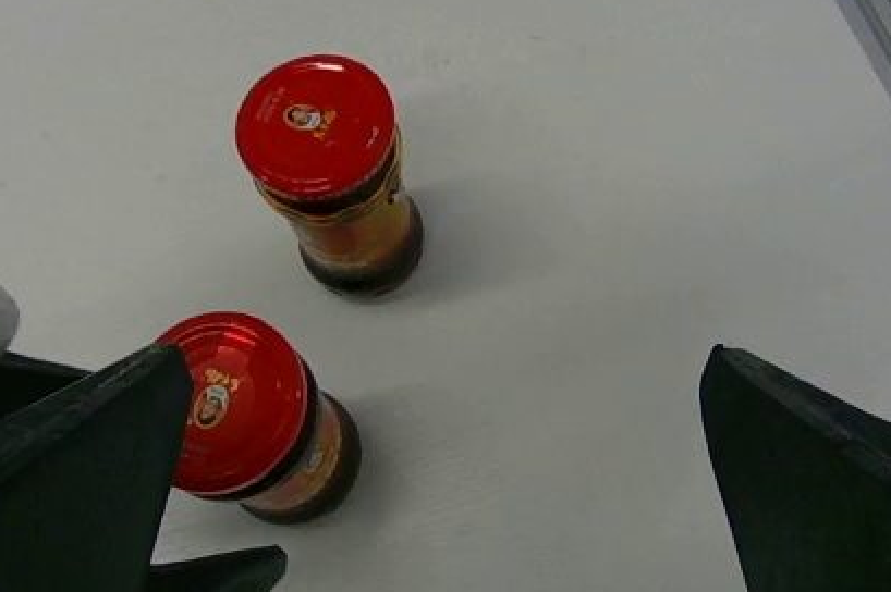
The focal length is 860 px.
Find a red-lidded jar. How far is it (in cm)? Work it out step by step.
Pixel: (319, 138)
Edges: (274, 207), (402, 143)
Span in the image = √((402 - 274)² + (207 - 143)²) = 143 px
Physical span ≈ 5.9 cm
Distance = focal length × physical span / span in the image = 860 × 5.9 / 143 = 35.5 cm
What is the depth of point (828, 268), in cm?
44.1
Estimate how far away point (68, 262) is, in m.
0.478
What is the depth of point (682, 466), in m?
0.408
